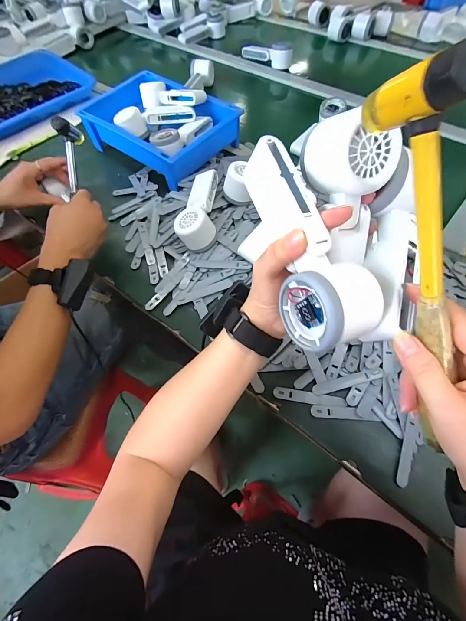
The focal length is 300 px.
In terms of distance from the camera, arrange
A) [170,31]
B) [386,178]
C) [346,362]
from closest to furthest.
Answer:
[386,178], [346,362], [170,31]

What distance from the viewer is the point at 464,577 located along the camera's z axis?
0.817 feet

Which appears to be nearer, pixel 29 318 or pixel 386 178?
pixel 386 178

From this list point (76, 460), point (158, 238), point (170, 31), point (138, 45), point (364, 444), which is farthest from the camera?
point (138, 45)

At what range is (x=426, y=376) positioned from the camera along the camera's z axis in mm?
203

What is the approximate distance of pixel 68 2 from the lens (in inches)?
42.16

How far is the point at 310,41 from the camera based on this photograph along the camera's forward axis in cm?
112.1

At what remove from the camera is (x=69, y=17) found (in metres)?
1.052

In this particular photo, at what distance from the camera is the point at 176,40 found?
1041 mm

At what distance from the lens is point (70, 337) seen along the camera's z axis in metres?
0.539

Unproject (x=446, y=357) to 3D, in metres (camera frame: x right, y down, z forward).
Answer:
(0.146, 0.032, 0.208)

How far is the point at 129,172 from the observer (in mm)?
697

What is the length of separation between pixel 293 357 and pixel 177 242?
0.942 ft

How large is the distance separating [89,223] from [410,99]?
1.493 ft

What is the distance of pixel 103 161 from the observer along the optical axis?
0.720 meters

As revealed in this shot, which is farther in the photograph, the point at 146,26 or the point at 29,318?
the point at 146,26

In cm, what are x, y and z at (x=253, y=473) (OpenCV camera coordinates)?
(6.9, 55.0, 102.4)

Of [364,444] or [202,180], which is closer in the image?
[364,444]

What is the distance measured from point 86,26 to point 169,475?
57.77 inches

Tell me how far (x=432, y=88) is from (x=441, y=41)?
131.2 cm

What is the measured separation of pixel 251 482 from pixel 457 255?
2.930 ft

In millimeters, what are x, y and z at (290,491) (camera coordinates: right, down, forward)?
(189, 595, 1000)

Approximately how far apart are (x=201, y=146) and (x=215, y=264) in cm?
27.9
